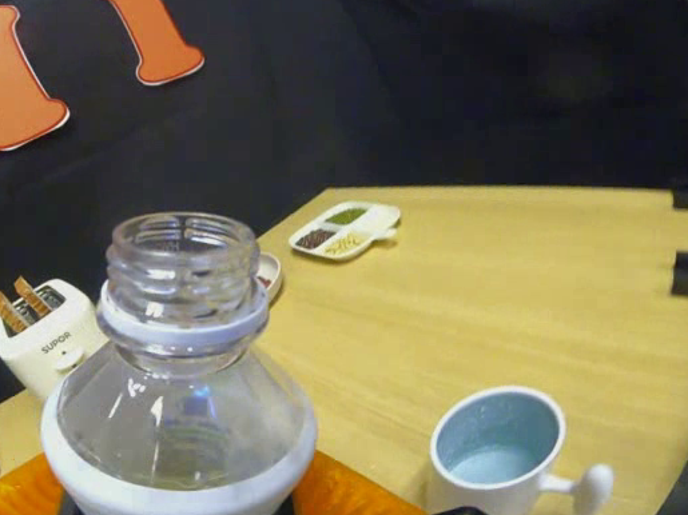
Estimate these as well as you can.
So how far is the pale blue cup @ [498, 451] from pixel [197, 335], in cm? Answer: 26.3 cm
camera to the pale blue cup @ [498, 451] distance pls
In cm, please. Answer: 25.6 cm
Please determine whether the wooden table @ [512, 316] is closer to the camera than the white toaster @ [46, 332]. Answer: no
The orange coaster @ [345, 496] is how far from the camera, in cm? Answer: 10.4 cm
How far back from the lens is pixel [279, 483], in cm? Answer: 8.5 cm
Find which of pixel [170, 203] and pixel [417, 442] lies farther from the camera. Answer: pixel [170, 203]
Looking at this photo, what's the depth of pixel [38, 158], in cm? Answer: 51.6 cm
